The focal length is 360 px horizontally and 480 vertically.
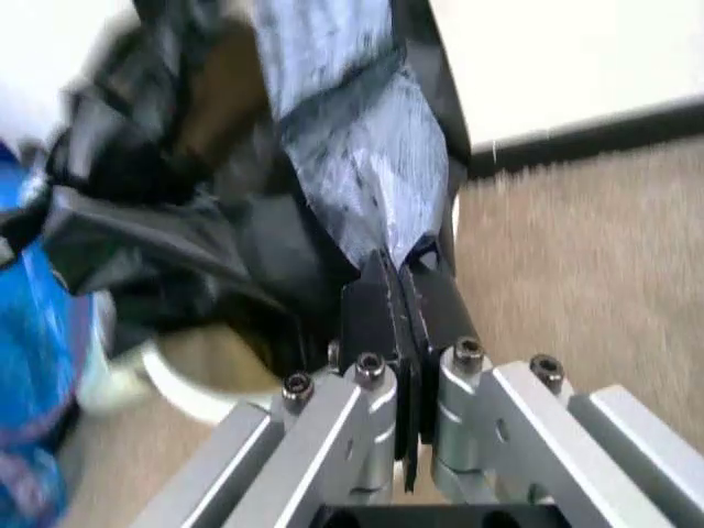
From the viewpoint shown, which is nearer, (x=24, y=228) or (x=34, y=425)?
(x=24, y=228)

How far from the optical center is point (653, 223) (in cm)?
46.7

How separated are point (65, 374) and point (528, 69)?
0.69m

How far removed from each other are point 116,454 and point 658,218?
80.1 centimetres

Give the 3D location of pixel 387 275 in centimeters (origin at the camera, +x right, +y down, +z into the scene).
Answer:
(1.3, 0.2, 12.1)

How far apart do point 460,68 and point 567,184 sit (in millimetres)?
214

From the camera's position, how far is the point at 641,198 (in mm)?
489

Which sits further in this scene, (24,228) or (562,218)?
(562,218)

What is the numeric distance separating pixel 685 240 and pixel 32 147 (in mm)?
966

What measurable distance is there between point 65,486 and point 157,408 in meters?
0.14

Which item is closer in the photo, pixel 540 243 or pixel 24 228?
pixel 24 228

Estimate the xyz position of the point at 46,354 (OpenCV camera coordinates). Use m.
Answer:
(-0.404, 0.090, 0.477)

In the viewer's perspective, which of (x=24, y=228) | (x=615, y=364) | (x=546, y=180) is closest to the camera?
(x=24, y=228)

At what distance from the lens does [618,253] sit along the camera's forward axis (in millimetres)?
462

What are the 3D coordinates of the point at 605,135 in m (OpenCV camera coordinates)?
(0.375, -0.141, 0.516)

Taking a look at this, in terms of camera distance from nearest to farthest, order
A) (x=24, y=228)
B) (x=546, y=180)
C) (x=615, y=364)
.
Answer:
(x=24, y=228) → (x=615, y=364) → (x=546, y=180)

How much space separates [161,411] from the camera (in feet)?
1.78

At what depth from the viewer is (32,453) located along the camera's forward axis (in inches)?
19.07

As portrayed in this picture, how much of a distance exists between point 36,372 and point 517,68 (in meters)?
0.71

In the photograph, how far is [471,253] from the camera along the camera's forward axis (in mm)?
521

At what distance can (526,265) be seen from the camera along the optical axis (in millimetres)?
488

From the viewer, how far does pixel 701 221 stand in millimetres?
452

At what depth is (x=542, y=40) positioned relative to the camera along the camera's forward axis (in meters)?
0.44
